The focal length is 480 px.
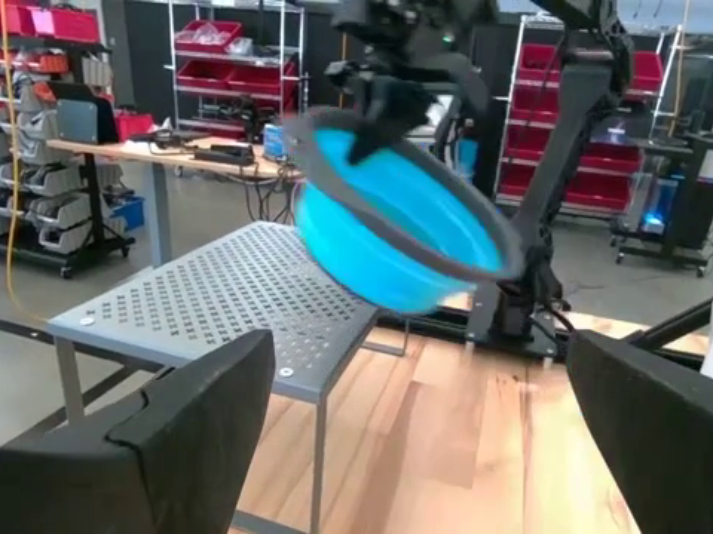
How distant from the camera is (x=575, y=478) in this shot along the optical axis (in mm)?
452

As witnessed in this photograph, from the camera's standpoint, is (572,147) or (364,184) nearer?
(364,184)

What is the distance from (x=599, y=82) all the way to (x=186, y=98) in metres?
4.937

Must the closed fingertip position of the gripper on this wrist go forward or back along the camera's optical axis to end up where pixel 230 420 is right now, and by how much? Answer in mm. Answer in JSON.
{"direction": "back", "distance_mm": 25}

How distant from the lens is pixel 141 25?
191.52 inches

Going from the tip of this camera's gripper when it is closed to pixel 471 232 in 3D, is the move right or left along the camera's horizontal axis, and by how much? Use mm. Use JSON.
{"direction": "right", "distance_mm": 87}

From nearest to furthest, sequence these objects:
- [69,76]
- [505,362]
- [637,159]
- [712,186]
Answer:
[505,362]
[69,76]
[712,186]
[637,159]

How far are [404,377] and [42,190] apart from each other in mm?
2717

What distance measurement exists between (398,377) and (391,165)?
0.906 feet

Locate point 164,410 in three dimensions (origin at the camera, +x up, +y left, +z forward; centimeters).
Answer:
(-2.0, 2.7, 6.9)

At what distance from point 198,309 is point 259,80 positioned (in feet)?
15.225

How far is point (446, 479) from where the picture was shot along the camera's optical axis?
0.443 m

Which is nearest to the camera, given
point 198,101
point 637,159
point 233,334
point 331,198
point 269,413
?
point 331,198

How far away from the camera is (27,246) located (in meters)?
2.840

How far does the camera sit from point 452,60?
0.373 meters

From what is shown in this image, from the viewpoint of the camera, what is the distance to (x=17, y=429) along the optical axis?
5.541ft

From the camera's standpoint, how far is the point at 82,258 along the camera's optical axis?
113.22 inches

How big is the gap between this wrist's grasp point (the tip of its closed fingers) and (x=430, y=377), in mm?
509

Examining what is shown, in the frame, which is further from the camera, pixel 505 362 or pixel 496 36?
pixel 496 36

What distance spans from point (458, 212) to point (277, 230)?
0.262 metres

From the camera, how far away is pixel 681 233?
3.327 metres

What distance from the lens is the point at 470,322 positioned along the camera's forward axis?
68.7 centimetres

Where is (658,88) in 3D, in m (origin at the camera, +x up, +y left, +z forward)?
(1.384, -2.337, 3.581)

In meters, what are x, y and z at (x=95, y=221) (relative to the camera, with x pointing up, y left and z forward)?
(0.268, 1.539, 2.919)

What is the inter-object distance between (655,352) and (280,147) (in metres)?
1.848

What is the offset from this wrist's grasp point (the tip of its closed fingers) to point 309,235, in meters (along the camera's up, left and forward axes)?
(0.043, 0.049, 0.246)

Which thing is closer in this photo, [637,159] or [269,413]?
[269,413]
